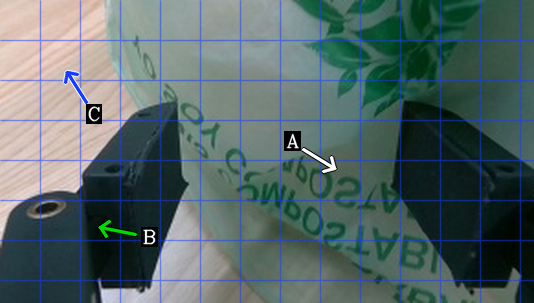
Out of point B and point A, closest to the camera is point B.
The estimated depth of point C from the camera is 17.5 cm.
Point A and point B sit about 5.7 cm from each other.
